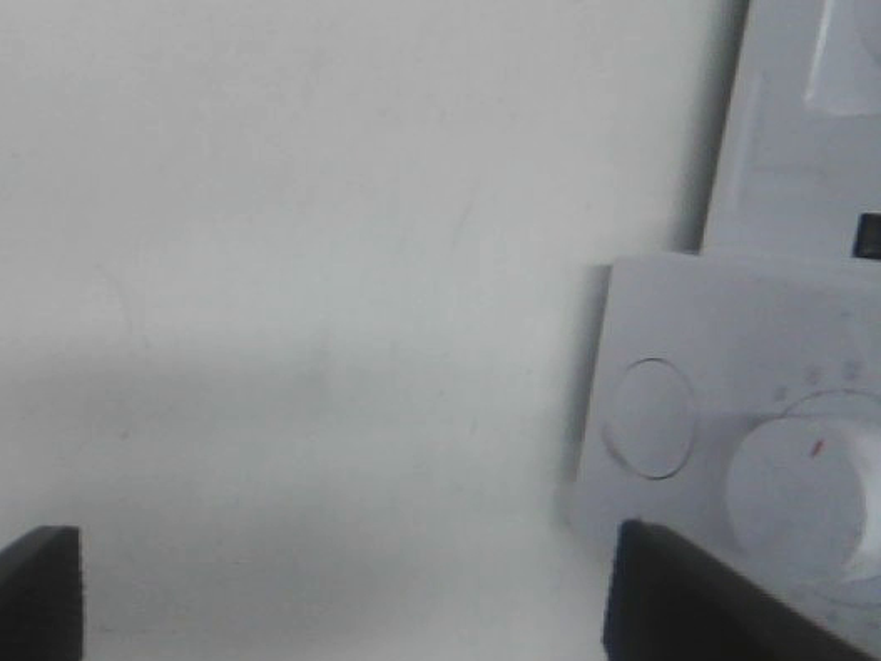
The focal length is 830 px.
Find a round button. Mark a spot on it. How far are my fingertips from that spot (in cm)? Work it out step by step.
Where the fingertips would meet: at (347, 586), depth ≈ 12.0 cm
Round button: at (649, 417), depth ≈ 25.4 cm
Ahead = object depth − fingertip depth = 25.4 − 12.0 = 13.4 cm
Right of the fingertips ≈ 9.2 cm
Down from the fingertips ≈ -1.7 cm
Straight-line distance = √(ahead² + right² + down²) = √(13.4² + 9.2² + (-1.7)²) = 16.3 cm
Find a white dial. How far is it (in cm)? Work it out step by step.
Position in the image: (813, 492)
Edges: (802, 417), (802, 581)
Size in the image = 581 − 417 = 164 px
Actual size ≈ 3.7 cm
Distance from the camera = focal length × actual size / size in the image = 830 × 3.7 / 164 = 18.7 cm
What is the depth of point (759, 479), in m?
0.198
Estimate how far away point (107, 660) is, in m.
0.252
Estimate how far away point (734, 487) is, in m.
0.205
